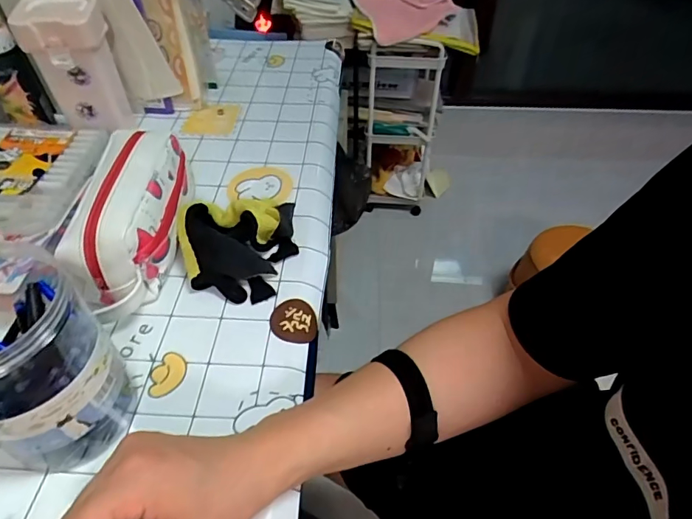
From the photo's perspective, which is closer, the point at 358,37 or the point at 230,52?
the point at 230,52

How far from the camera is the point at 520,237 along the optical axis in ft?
6.129

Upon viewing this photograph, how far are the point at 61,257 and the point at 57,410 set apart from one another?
0.513ft

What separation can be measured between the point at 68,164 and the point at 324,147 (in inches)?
12.43

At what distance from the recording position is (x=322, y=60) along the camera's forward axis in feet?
2.701

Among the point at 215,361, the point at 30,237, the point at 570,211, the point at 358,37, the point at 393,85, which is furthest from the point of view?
the point at 570,211

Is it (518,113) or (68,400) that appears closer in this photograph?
(68,400)

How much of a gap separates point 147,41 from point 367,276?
4.092ft

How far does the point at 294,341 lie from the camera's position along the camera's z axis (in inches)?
17.32

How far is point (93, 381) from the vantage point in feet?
1.073

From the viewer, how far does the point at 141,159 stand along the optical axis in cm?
47.2

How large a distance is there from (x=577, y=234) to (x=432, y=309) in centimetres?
69.8

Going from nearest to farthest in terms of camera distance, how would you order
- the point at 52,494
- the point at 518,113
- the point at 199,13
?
the point at 52,494 < the point at 199,13 < the point at 518,113

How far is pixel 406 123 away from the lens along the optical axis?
152.0 centimetres

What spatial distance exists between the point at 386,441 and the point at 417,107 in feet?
4.371

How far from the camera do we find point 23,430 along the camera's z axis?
0.301 meters

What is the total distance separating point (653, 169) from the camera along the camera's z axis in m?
1.852

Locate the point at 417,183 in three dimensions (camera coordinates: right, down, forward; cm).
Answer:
(25.3, -27.1, 167.4)

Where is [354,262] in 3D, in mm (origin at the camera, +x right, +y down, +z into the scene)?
(31, 10, 1733)

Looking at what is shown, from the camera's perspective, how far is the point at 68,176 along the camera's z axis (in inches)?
20.72

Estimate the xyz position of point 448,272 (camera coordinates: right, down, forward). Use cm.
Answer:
(40.1, 5.0, 183.6)

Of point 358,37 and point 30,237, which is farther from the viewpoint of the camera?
point 358,37

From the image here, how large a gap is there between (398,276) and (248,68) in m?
1.137
